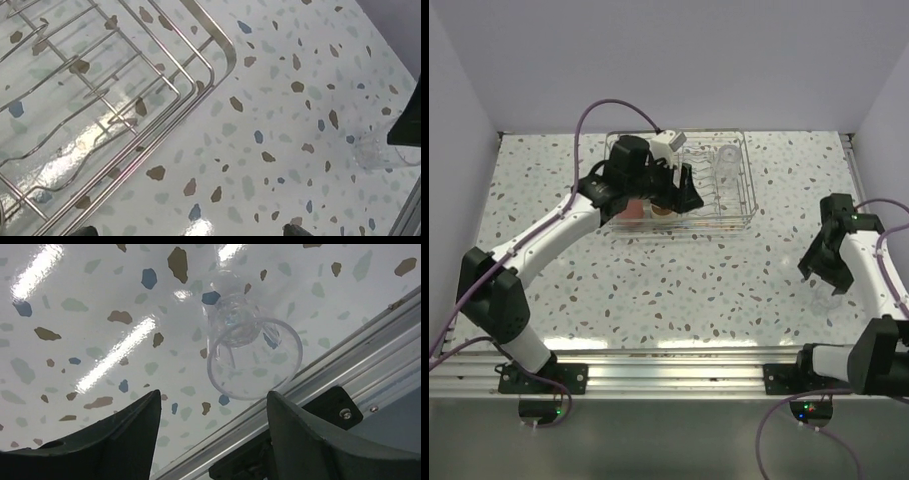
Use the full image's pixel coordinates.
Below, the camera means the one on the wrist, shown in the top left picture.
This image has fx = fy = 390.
> Find the left/right offset of the dish rack at 187,3 relative to the tips of the gripper.
Left by 0.4 in
> How far forward, along the gripper's axis, is the dish rack at 187,3 from the tips of the jaws?
~9.0 in
